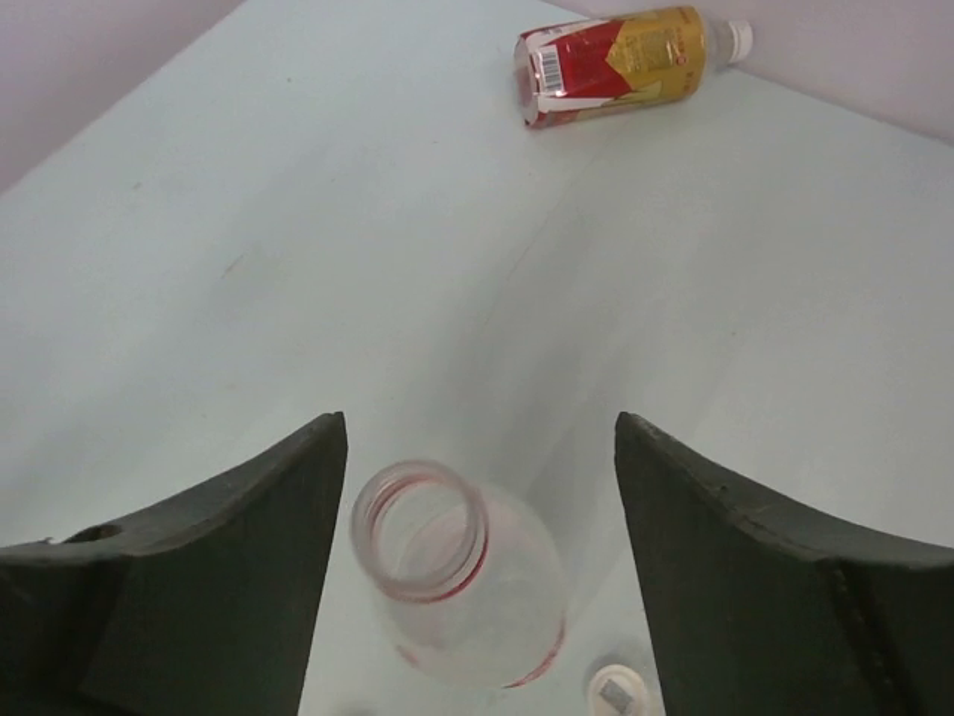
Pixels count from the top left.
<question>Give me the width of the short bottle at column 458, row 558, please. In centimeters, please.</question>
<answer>I'd estimate 11 cm.</answer>
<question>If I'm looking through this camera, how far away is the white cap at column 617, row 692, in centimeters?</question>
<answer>Approximately 30 cm.</answer>
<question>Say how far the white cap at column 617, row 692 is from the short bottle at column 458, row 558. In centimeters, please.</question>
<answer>I'd say 11 cm.</answer>
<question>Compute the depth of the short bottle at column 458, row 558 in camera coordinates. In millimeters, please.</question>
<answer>Somewhere near 343 mm.</answer>
